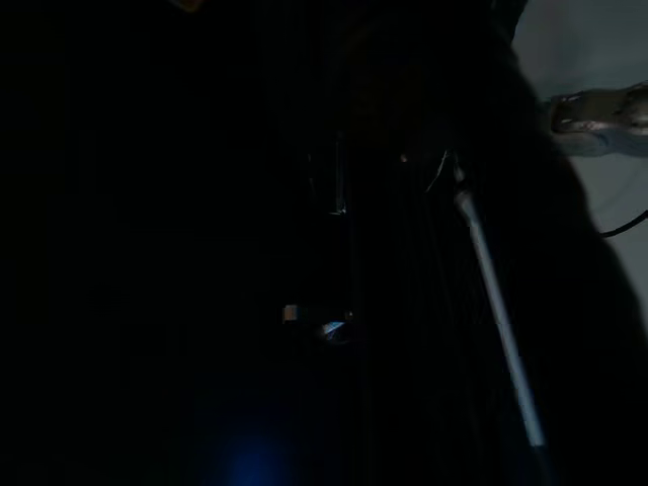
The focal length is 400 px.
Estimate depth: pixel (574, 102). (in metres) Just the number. 0.381
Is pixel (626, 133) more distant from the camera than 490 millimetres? no
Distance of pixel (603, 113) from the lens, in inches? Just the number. 14.2
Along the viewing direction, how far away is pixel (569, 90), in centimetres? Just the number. 45.4
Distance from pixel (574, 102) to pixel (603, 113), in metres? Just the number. 0.030
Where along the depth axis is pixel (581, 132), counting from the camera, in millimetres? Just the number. 375
